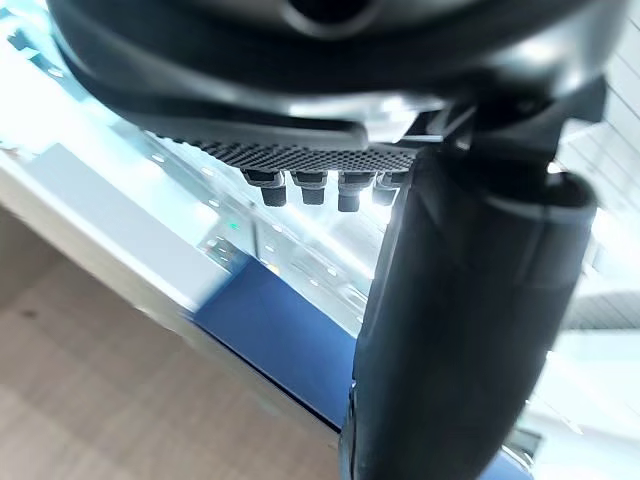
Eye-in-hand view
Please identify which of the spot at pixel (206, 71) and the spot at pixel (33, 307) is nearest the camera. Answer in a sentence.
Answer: The closer one is the spot at pixel (206, 71).
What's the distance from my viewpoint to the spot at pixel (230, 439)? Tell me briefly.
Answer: Estimated at 0.515 m.
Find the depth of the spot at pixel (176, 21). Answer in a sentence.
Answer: That's 0.040 m.
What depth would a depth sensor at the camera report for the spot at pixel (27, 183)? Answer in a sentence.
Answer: It's about 0.189 m away.
